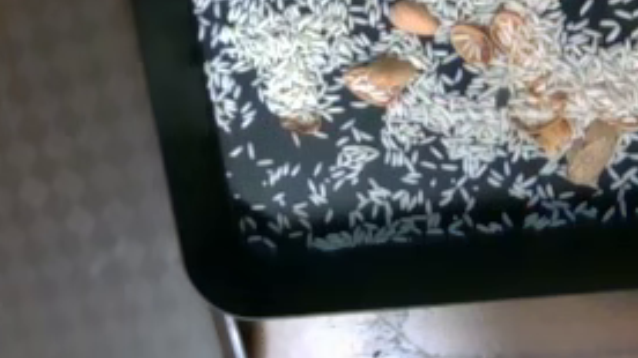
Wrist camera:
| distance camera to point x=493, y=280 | 28.5 centimetres |
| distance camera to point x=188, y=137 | 30.1 centimetres |
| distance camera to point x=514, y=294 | 27.9 centimetres |
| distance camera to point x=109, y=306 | 33.6 centimetres |
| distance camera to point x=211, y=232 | 30.9 centimetres |
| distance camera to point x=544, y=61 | 27.7 centimetres |
